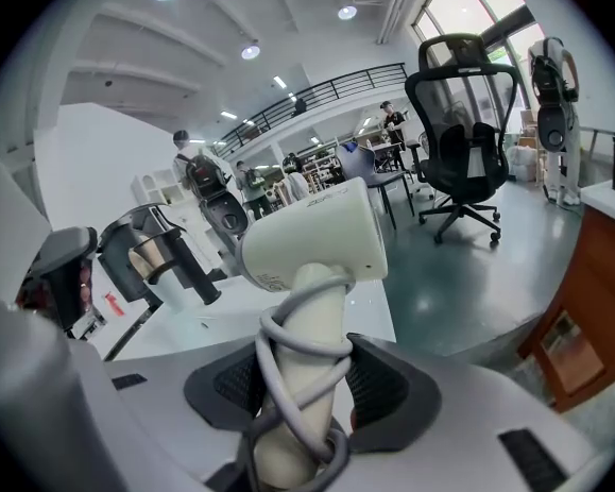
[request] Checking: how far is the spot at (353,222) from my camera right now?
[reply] 3.2 in
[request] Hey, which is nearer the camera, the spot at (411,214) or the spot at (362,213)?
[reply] The spot at (362,213)
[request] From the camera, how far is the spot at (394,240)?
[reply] 44.3 in
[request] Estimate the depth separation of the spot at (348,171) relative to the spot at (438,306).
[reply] 33.3 in
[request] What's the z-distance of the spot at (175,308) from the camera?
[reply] 13.4 in
